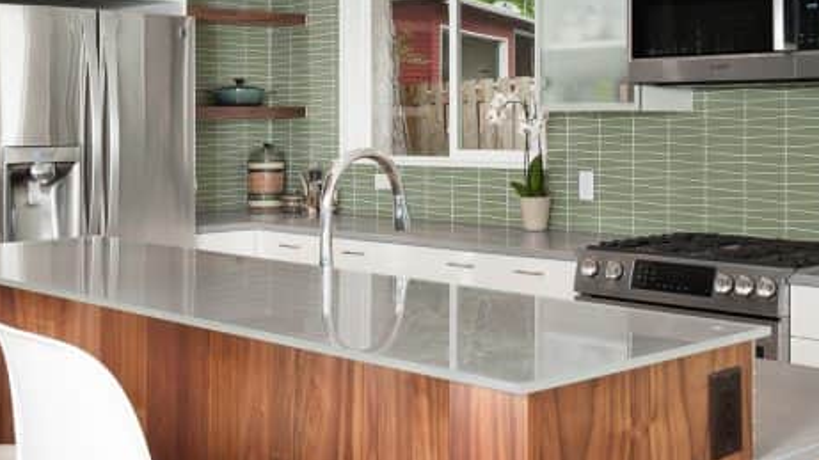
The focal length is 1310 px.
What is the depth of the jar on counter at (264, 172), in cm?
604.7
